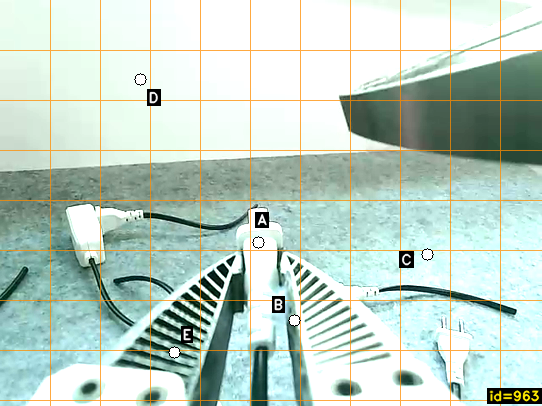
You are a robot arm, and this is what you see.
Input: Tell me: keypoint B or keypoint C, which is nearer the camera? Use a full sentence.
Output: The nearer to the camera, of keypoint B and keypoint C, is keypoint B.
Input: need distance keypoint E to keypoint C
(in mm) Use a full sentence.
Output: The 3D distance between keypoint E and keypoint C comes to 362 mm.
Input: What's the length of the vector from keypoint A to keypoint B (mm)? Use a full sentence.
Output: Between keypoint A and keypoint B, the distance is 42 mm.
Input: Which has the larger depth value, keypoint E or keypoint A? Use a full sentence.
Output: Of keypoint E and keypoint A, the more distant from the viewpoint is keypoint A.
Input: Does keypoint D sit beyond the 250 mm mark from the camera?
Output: Yes
